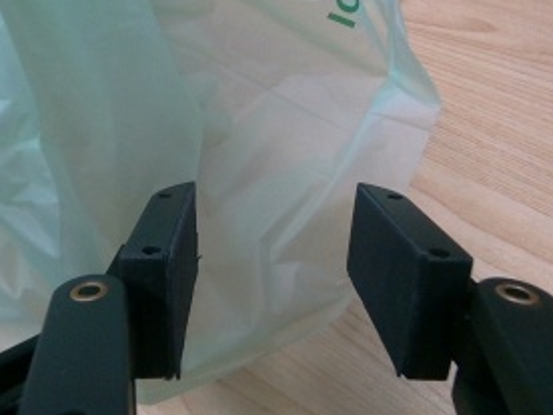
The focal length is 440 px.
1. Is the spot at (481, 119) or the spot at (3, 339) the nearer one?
spot at (3, 339)
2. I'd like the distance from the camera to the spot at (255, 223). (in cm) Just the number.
16.6
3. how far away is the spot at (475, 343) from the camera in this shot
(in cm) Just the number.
7.1
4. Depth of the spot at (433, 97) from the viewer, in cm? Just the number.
20.4
